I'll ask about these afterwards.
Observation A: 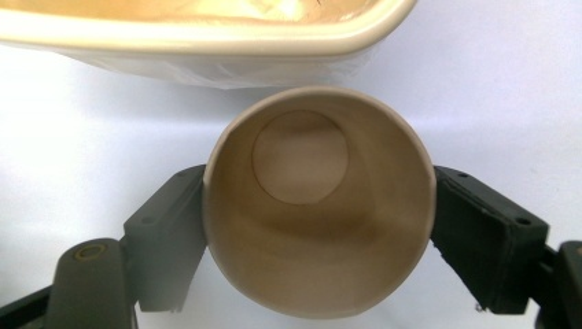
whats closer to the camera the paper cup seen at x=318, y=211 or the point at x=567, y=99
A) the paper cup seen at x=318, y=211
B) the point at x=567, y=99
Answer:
A
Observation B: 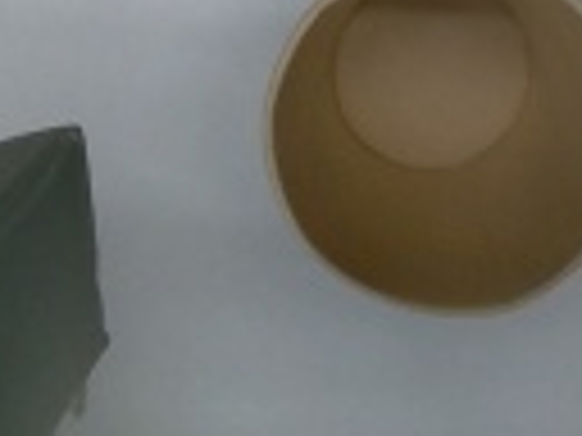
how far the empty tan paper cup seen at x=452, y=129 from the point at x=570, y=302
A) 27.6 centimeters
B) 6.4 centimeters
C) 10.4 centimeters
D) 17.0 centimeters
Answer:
B
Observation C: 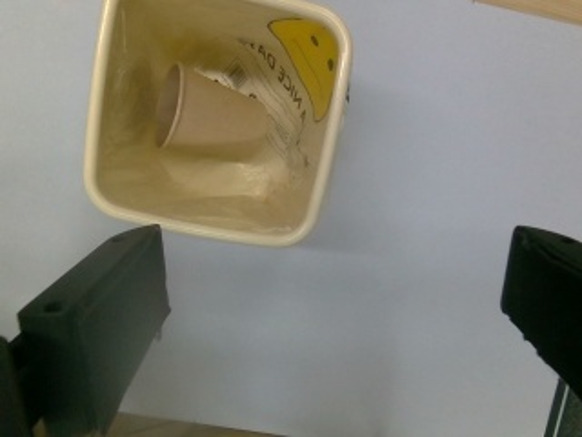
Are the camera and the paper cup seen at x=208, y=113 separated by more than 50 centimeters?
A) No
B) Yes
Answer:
A
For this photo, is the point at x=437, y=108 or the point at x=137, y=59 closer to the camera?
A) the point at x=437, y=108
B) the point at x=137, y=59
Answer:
B
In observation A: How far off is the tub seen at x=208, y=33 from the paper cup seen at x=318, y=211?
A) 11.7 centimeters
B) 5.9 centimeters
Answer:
A
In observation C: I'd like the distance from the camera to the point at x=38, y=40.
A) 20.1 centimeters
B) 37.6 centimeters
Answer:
B
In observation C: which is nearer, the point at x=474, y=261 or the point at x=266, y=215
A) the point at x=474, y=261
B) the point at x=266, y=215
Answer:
B
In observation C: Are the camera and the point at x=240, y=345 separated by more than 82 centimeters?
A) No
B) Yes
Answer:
A
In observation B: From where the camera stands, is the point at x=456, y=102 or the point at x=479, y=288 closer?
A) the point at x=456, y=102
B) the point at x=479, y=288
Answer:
B
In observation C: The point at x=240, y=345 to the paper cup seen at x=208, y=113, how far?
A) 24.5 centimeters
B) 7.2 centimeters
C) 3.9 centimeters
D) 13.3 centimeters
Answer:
A
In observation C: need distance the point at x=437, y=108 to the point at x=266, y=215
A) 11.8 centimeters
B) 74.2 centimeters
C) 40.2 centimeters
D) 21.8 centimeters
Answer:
D
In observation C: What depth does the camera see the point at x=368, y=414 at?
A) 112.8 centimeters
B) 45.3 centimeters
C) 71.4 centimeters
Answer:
B
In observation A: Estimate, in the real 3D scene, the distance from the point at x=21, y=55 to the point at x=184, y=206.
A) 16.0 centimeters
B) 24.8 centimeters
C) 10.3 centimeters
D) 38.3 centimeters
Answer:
B
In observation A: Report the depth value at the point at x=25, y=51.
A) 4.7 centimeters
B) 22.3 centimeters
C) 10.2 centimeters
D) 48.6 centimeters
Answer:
B
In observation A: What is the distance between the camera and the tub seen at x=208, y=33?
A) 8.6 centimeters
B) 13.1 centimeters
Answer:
A
